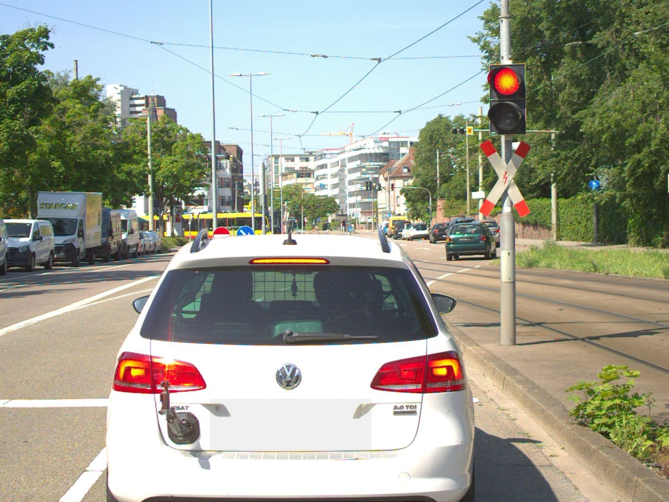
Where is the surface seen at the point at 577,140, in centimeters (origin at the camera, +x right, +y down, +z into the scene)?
(1068, -482, 6314)

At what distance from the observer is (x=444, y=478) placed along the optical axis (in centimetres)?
626

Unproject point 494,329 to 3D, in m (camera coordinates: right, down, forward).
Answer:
(1.99, 0.97, 17.80)

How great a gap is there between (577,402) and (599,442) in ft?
5.99

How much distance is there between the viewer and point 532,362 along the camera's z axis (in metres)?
13.9

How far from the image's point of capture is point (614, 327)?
60.2 ft

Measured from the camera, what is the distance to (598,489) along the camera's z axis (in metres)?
8.34

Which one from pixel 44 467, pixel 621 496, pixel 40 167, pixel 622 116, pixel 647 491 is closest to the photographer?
pixel 647 491

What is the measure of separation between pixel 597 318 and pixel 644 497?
1265 centimetres

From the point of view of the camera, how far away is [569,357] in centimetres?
1432

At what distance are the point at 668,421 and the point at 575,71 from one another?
2021 inches

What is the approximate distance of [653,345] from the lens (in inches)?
613

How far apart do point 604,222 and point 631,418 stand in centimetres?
6380

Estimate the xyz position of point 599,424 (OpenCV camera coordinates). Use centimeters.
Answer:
(175, 114, 950)

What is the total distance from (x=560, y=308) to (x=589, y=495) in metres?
14.2

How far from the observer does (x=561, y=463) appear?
9.19 meters

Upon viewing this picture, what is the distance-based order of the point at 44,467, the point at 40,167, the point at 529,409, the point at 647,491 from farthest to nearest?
1. the point at 40,167
2. the point at 529,409
3. the point at 44,467
4. the point at 647,491

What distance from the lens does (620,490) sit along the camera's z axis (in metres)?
8.11

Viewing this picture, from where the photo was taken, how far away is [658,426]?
976 cm

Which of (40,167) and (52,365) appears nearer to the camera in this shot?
(52,365)

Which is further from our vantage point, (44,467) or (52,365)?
(52,365)

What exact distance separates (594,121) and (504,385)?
42.7 meters
